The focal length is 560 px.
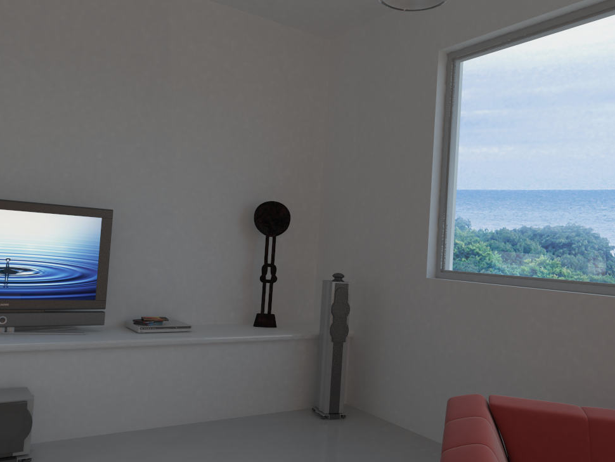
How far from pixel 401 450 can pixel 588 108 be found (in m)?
2.59

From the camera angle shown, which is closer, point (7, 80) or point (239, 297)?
point (7, 80)

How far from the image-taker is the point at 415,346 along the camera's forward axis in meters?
4.42

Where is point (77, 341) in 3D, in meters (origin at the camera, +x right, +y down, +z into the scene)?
(-1.54, 0.74, 3.79)

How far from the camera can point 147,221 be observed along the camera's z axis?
4667mm

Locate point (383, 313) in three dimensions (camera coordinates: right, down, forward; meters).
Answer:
(0.65, 0.70, 4.75)

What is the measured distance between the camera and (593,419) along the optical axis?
2.33m

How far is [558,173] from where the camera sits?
144 inches

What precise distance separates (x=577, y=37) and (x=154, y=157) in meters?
3.27

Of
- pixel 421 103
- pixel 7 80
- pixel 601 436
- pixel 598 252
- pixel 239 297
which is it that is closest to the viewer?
pixel 601 436

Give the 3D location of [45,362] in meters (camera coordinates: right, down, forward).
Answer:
(-1.71, 0.86, 3.69)

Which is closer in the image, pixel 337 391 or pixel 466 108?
pixel 466 108

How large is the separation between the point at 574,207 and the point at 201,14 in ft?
11.3

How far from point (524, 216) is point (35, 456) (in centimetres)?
349

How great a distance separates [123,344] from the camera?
392 centimetres

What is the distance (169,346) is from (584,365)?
2784 mm

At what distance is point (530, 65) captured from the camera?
3879 mm

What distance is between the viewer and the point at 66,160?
4.32 meters

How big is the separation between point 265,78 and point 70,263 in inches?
96.1

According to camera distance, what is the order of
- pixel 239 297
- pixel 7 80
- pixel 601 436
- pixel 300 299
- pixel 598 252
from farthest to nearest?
1. pixel 300 299
2. pixel 239 297
3. pixel 7 80
4. pixel 598 252
5. pixel 601 436

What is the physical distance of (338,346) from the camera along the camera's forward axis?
461 cm

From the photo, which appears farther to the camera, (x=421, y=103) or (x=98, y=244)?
(x=421, y=103)

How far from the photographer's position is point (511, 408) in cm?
242
